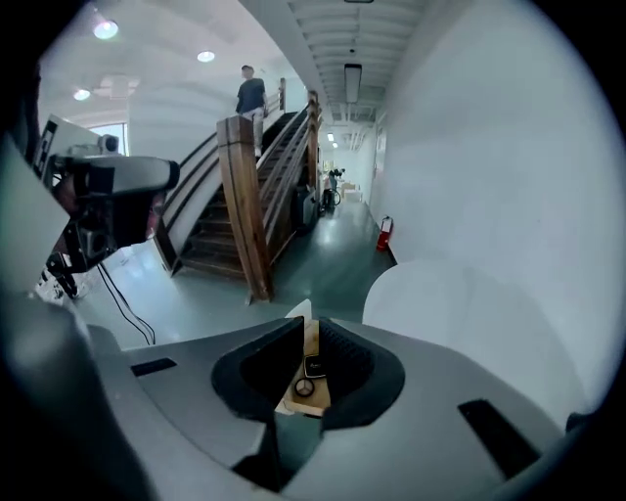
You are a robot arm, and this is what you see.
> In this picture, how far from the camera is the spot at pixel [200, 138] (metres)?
It's 1.533 metres away.
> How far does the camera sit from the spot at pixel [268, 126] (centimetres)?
That's 292.8 centimetres.
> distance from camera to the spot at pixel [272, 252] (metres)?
I'd estimate 1.551 metres.
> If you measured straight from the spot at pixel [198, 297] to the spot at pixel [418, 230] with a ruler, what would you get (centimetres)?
Just about 208.5 centimetres.
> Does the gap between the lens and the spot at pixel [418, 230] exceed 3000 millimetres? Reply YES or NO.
NO
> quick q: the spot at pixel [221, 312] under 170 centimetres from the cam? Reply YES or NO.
YES
